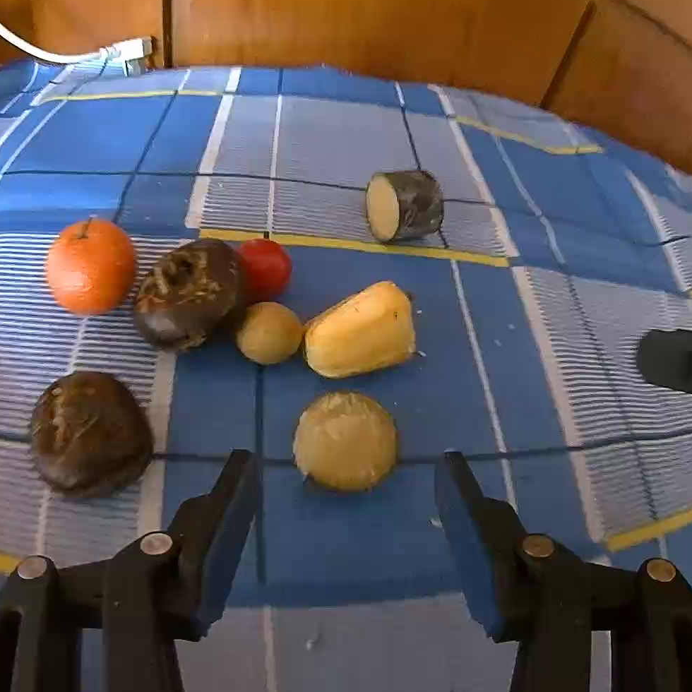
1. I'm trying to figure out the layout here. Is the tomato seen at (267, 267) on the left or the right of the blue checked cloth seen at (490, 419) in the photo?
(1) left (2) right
1
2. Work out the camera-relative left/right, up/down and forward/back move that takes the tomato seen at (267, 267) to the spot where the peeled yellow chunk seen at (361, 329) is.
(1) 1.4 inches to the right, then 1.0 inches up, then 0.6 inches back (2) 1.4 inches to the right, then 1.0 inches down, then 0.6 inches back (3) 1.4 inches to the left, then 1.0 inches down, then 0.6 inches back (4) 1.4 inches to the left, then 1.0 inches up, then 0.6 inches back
2
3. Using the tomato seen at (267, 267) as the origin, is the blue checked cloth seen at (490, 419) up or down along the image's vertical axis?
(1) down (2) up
1
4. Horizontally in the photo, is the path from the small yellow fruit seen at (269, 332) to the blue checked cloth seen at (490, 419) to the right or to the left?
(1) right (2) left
1
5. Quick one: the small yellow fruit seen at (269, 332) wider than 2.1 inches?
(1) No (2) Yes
1
